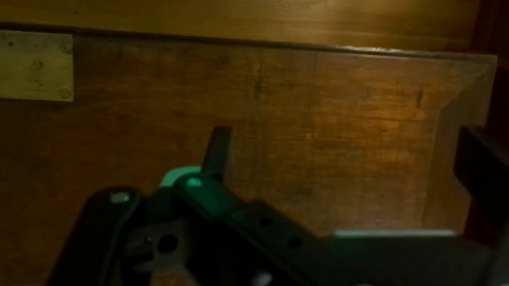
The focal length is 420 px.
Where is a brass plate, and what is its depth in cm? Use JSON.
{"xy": [28, 66], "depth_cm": 39.6}
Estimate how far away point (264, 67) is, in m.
0.430
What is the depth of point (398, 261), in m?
0.088
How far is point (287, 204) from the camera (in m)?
0.468
